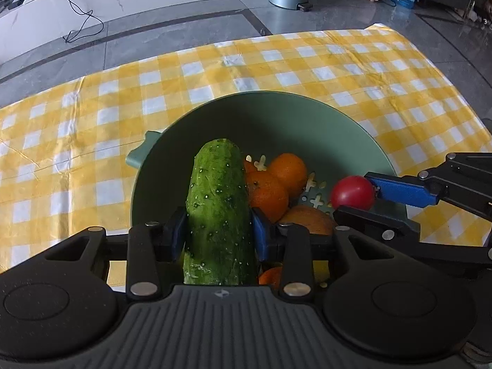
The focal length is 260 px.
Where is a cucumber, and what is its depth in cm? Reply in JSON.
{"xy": [219, 256], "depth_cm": 11.3}
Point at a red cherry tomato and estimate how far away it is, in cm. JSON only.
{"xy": [353, 191], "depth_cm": 14.9}
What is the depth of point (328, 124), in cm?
21.3
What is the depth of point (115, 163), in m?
0.270
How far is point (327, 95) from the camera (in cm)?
32.7
